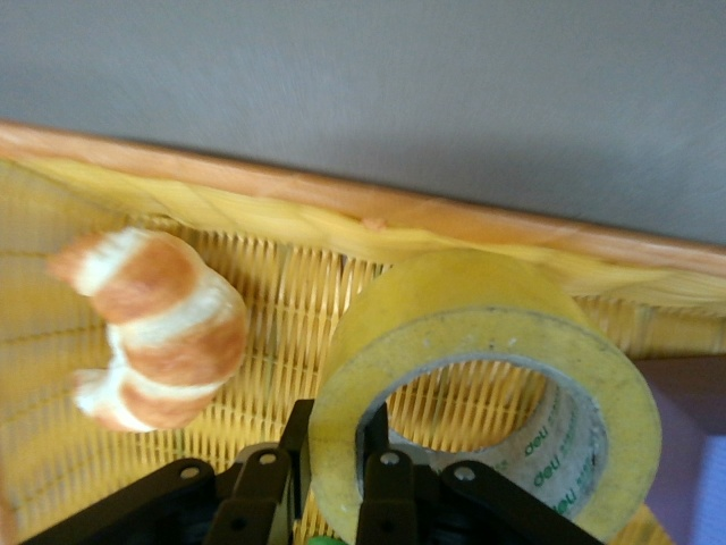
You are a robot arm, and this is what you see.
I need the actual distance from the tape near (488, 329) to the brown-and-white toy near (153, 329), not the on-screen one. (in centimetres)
13.4
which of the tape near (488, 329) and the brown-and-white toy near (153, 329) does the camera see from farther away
brown-and-white toy
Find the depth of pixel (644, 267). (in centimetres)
15.0
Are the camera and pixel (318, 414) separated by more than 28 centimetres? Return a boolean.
False
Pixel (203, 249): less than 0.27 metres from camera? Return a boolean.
True
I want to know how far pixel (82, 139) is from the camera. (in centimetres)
15.2
